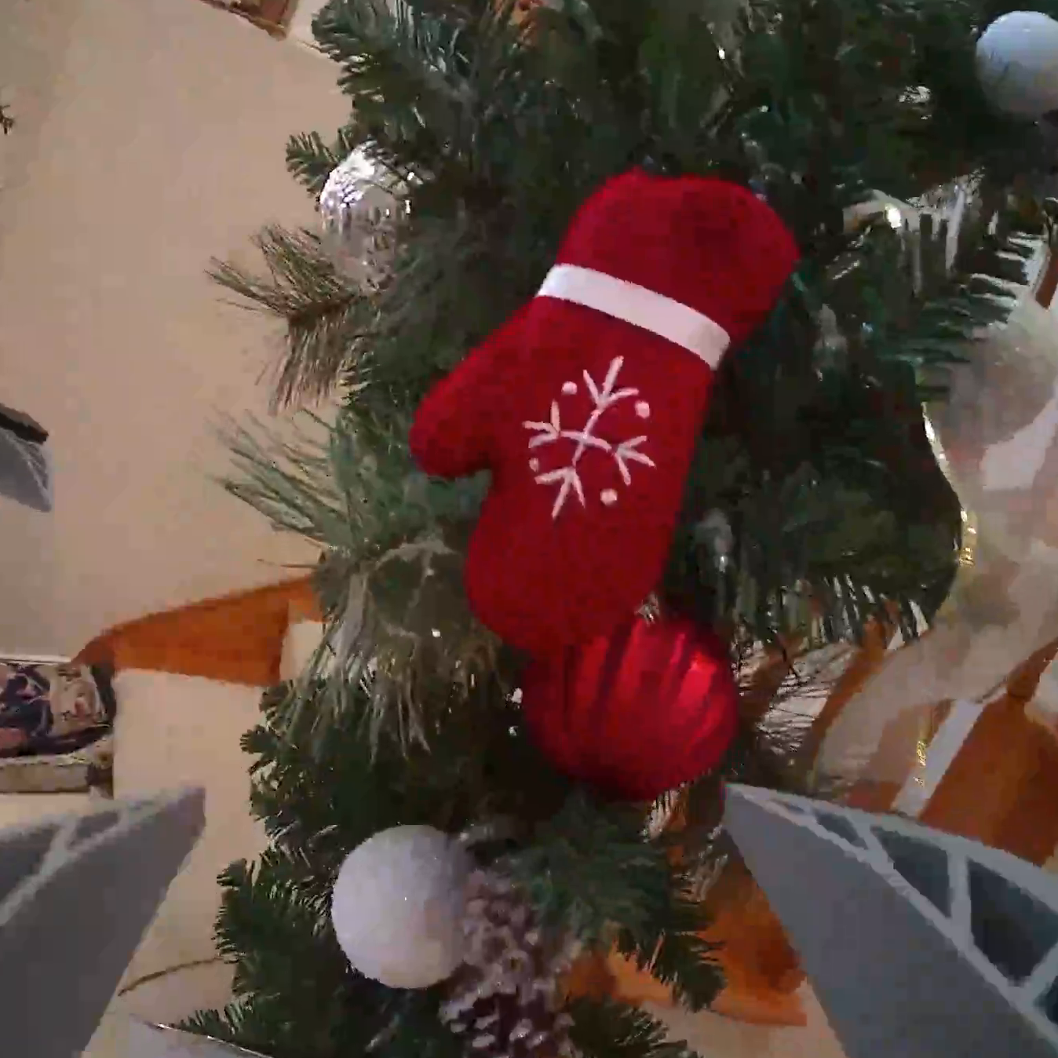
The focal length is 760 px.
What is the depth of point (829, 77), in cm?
21.0
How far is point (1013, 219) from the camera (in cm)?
19.4
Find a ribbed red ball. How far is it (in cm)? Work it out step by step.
Position in the image: (631, 707)
Opposite edges: (541, 750), (733, 671)
Size in the image = sqrt((733 - 541)^2 + (750 - 671)^2) = 208 px
Physical size: about 7.0 cm
Distance = focal length * physical size / size in the image = 760 * 7.0 / 208 = 25.6 cm
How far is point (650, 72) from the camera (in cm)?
26.2
